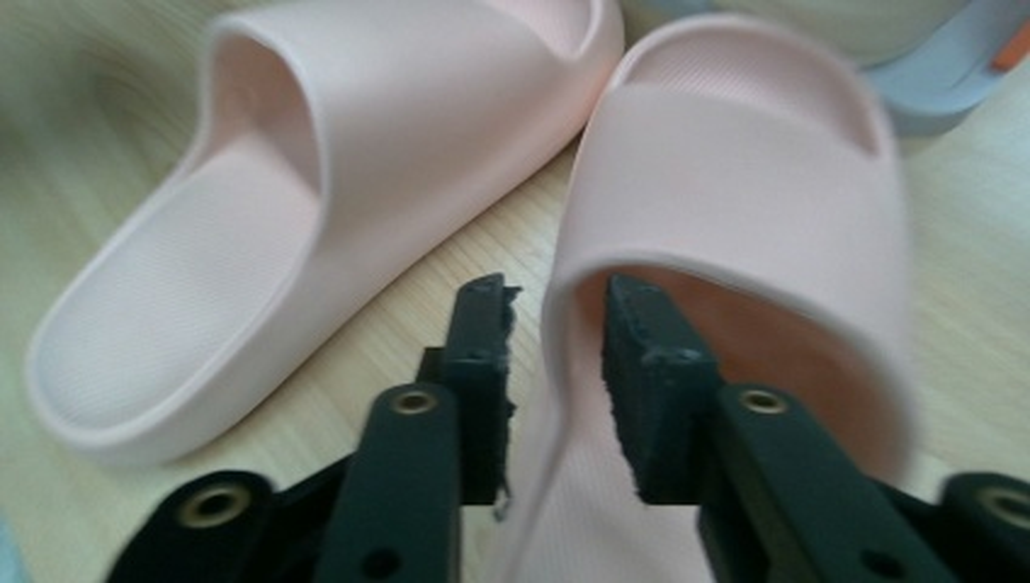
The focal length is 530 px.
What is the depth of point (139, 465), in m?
0.188
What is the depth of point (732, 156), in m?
0.140
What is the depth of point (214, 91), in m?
0.194
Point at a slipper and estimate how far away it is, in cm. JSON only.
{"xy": [392, 105], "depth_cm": 15.8}
